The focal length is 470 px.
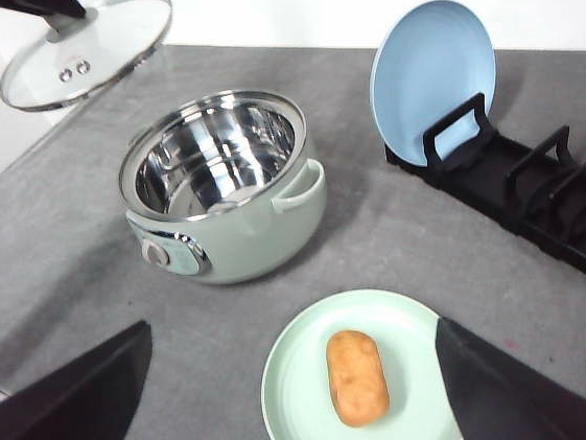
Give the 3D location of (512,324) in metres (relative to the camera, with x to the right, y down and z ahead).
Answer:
(0.221, 0.105, 0.478)

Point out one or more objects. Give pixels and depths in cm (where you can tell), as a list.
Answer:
- black dish rack [536, 197]: 54.4 cm
- glass lid [86, 48]
- blue plate [431, 71]: 61.6 cm
- steamer [221, 180]: 66.4 cm
- potato [356, 377]: 42.2 cm
- green plate [302, 390]: 47.7 cm

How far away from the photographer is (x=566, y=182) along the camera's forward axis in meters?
0.484

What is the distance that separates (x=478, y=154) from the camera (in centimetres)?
62.9

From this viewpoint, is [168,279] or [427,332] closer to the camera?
[427,332]

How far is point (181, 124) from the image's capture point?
629 millimetres

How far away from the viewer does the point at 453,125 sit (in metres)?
0.637

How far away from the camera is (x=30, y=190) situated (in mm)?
855

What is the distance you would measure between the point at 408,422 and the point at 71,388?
15.96 inches

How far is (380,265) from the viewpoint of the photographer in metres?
0.565

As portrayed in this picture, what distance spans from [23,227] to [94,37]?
461mm

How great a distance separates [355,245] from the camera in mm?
595

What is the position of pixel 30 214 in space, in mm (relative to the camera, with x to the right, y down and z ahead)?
(-444, -9, 806)

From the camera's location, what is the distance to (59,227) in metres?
0.763

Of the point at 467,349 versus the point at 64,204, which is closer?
the point at 467,349

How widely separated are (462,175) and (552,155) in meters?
0.109

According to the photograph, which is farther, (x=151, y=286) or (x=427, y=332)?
(x=151, y=286)

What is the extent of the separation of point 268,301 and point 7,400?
1.606 feet
